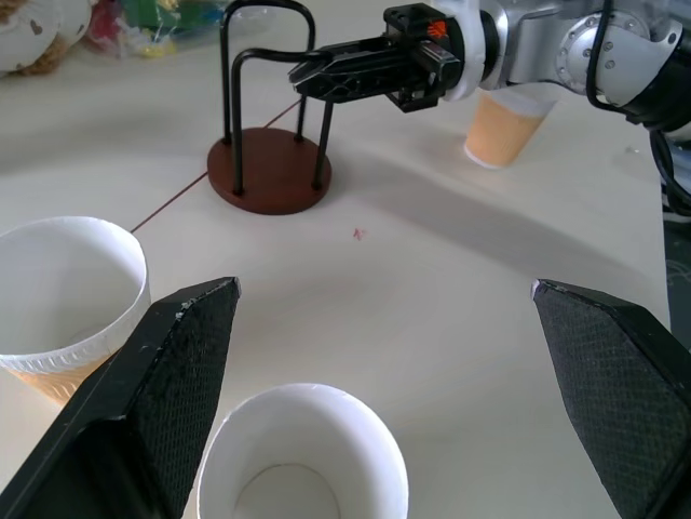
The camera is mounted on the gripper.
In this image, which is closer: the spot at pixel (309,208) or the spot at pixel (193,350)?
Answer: the spot at pixel (193,350)
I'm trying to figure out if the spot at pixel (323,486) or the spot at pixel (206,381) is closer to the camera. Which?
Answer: the spot at pixel (206,381)
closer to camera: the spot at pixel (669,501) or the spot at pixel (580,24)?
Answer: the spot at pixel (669,501)
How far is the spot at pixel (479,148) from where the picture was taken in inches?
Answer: 16.3 in
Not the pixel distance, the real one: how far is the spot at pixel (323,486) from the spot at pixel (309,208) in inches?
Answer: 8.0 in
